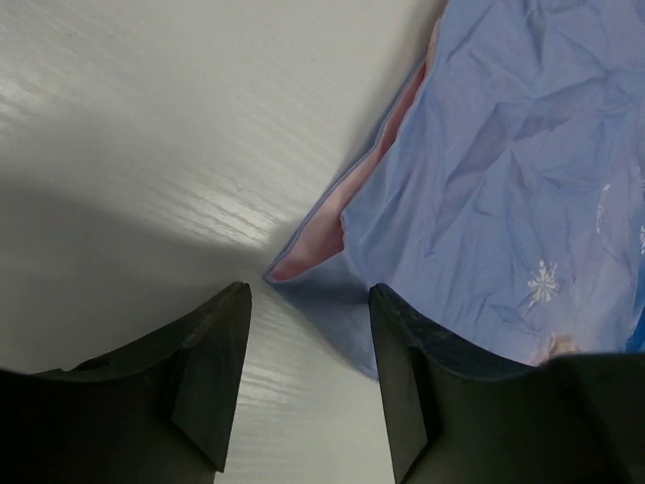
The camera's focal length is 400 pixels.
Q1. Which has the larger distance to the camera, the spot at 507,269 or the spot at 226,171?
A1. The spot at 507,269

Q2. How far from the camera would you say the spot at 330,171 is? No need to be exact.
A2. About 6 inches

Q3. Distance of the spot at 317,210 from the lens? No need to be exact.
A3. About 6 inches

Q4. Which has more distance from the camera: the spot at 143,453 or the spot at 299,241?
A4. The spot at 299,241

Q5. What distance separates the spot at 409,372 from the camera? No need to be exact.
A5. About 3 inches

